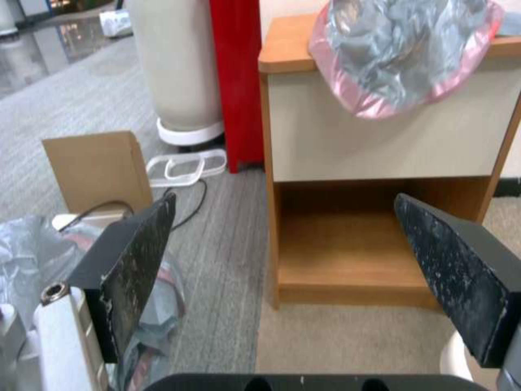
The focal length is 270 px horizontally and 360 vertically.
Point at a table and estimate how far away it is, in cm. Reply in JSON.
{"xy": [380, 141], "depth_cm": 42.6}
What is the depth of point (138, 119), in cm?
154.8
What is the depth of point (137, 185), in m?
0.904
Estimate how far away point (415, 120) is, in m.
0.405
